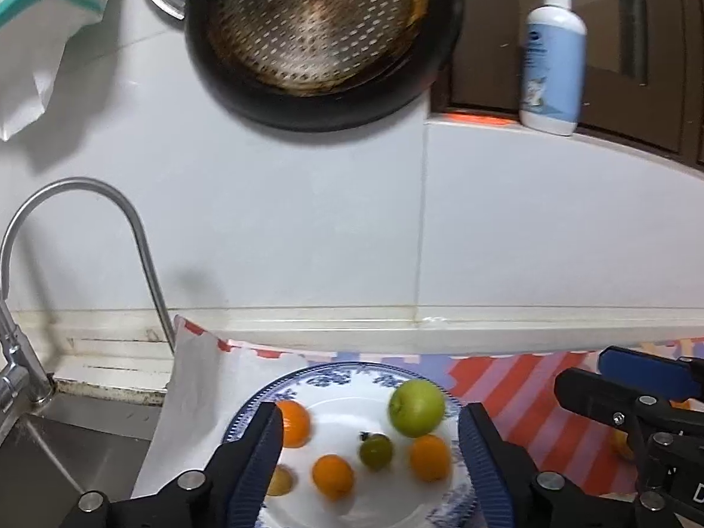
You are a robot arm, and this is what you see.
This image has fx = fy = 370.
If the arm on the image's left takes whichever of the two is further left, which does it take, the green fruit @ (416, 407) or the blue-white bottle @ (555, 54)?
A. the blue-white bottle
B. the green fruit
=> B. the green fruit
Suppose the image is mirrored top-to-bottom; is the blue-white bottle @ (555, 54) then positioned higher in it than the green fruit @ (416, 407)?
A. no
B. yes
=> A. no
